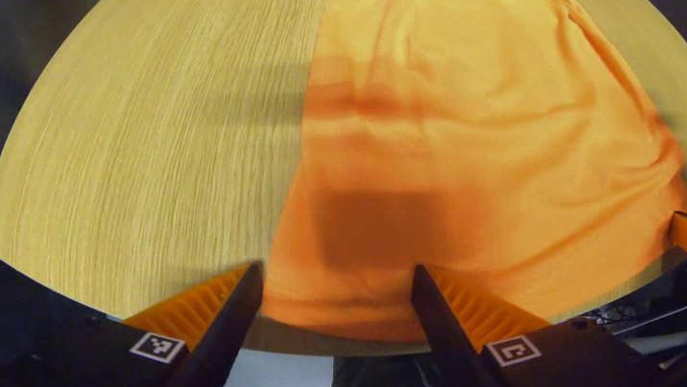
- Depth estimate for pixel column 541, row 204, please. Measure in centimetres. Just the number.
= 16.4
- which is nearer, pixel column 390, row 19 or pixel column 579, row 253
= pixel column 579, row 253
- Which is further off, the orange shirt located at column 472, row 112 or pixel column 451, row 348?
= orange shirt located at column 472, row 112
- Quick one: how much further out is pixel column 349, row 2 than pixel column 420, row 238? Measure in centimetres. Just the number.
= 6.8
